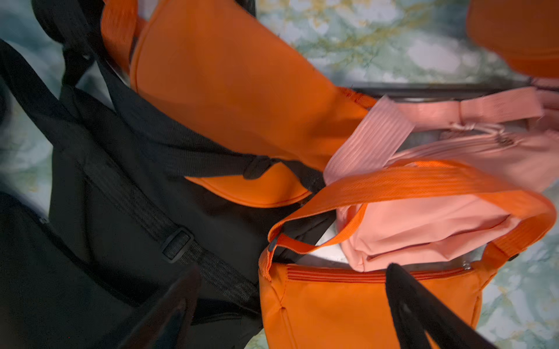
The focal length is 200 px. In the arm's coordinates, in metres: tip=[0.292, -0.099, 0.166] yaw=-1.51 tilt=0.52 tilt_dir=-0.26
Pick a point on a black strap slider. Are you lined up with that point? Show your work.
Black strap slider: pixel (179, 241)
Spot straight below the gripper: (268, 213)
Offset right in the image ≈ -0.097 m
Offset up in the image ≈ -0.025 m
Image right, in the arm's axes = (cos(yaw), sin(yaw)) = (cos(-1.51), sin(-1.51)) = (0.061, -0.998)
Image up, in the arm's axes = (-sin(yaw), cos(yaw)) = (0.998, 0.061)
Move = offset right × image right + offset up × image up = -0.097 × (0.061, -0.998) + (-0.025) × (0.998, 0.061) = (-0.031, 0.095) m
Target = tip + move = (0.292, -0.099) + (-0.031, 0.095) = (0.261, -0.004) m
Distance to move = √((-0.031)² + 0.095²) = 0.100 m
Lined up (within 0.02 m)? 0.100 ≥ 0.02, so no
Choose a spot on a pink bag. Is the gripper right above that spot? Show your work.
Pink bag: pixel (431, 229)
Spot straight below the gripper: (268, 213)
Offset right in the image ≈ 0.218 m
Offset up in the image ≈ -0.029 m
Image right, in the arm's axes = (cos(yaw), sin(yaw)) = (cos(-1.51), sin(-1.51)) = (0.061, -0.998)
Image up, in the arm's axes = (-sin(yaw), cos(yaw)) = (0.998, 0.061)
Move = offset right × image right + offset up × image up = 0.218 × (0.061, -0.998) + (-0.029) × (0.998, 0.061) = (-0.016, -0.219) m
Target = tip + move = (0.292, -0.099) + (-0.016, -0.219) = (0.276, -0.318) m
Distance to move = √((-0.016)² + (-0.219)²) = 0.220 m
Lined up (within 0.02 m)? 0.220 ≥ 0.02, so no
